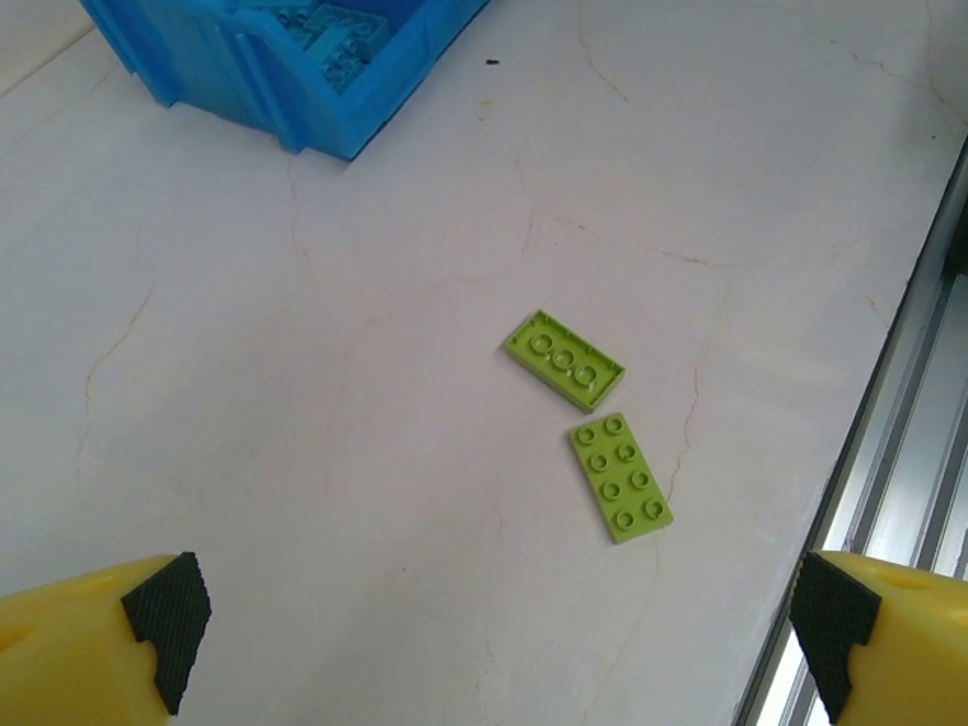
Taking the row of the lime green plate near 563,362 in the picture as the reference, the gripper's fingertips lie below it.
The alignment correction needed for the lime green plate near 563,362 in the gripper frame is 4.2 centimetres to the right and 7.8 centimetres down.
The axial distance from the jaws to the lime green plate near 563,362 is 24.3 centimetres.
